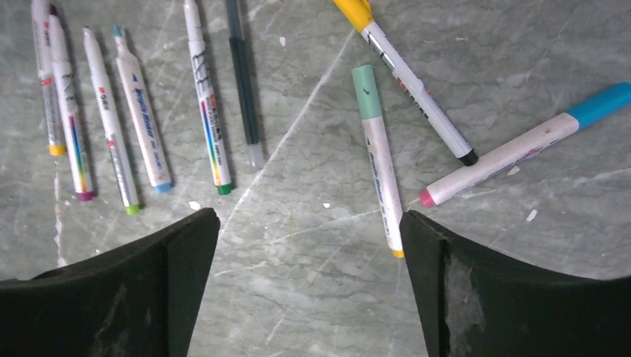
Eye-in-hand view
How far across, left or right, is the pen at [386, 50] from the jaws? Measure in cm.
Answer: 4.2 centimetres to the right
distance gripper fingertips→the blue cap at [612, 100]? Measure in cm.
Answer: 17.1 centimetres
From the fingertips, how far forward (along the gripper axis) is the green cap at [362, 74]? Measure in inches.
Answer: 3.3 inches
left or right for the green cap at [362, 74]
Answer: right
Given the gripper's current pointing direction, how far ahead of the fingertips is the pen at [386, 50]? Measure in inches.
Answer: 3.5 inches
